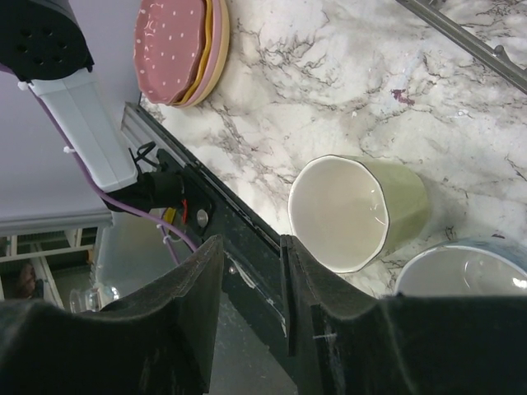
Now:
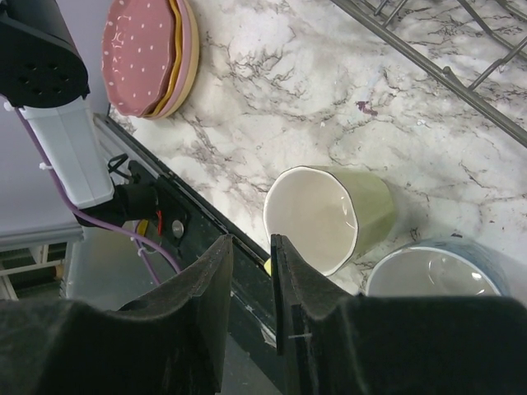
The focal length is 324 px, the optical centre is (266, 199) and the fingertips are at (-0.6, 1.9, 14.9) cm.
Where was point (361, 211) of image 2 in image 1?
[393, 205]
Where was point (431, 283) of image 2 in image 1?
[467, 286]
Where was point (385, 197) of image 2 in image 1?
[419, 191]
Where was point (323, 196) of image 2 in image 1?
[351, 188]
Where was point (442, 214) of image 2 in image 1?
[482, 212]
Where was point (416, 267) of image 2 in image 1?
[450, 267]
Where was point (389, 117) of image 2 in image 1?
[428, 106]
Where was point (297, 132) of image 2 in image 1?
[327, 122]
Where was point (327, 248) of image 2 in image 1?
[353, 243]
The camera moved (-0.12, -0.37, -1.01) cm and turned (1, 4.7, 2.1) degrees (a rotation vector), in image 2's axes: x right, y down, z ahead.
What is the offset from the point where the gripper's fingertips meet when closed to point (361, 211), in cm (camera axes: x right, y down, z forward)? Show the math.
In image 1: (393, 205)
Lens distortion: small
Without the rotation = (393, 205) rotated by (-1, -4.7, -2.1) degrees = (364, 206)
Disparity in y = 206 - 211 = -5 px, too small to triangulate
Depth ≈ 22.5 cm
Right of the camera = (x - centre x) × depth / focal length = (361 - 266) × 22.5 / 324 = 6.6 cm
Down from the camera = (y - centre y) × depth / focal length = (211 - 199) × 22.5 / 324 = 0.8 cm
From the fingertips = (right, down, depth) - fingertips = (6.6, 0.8, 22.5) - (-0.6, 1.9, 14.9) = (7.2, -1.1, 7.6) cm
If I closed now, would that point be between the fingertips? no
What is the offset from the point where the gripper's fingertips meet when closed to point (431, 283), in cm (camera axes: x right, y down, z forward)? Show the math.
In image 1: (467, 286)
Lens distortion: small
Without the rotation = (467, 286) rotated by (-1, -4.7, -2.1) degrees = (436, 281)
Disparity in x = 436 - 431 = 5 px, too small to triangulate
Depth ≈ 28.6 cm
Right of the camera ≈ 14.8 cm
Down from the camera ≈ 7.5 cm
From the fingertips = (right, down, depth) - fingertips = (14.8, 7.5, 28.6) - (-0.6, 1.9, 14.9) = (15.4, 5.6, 13.7) cm
If I closed now, would that point be between the fingertips? no
